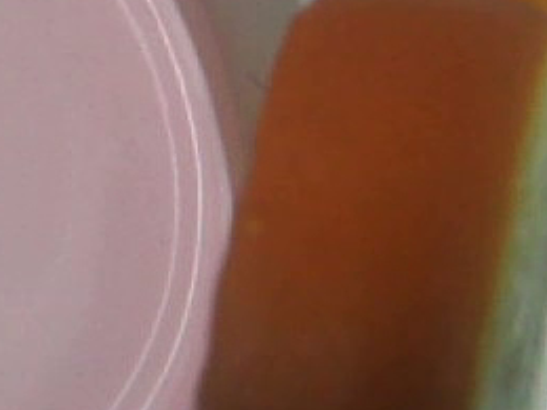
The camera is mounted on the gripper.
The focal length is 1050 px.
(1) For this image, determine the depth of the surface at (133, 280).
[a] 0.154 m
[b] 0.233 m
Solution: b
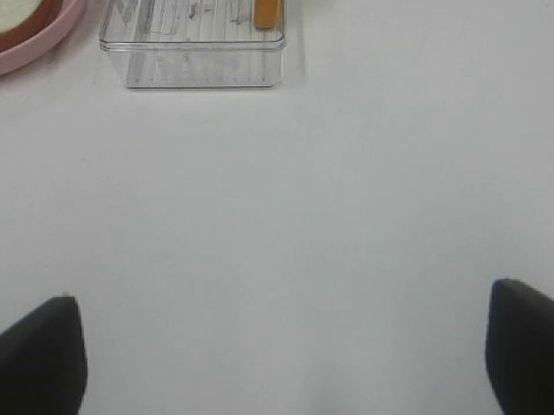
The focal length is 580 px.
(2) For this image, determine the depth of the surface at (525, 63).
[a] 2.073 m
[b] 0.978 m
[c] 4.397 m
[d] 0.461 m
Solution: d
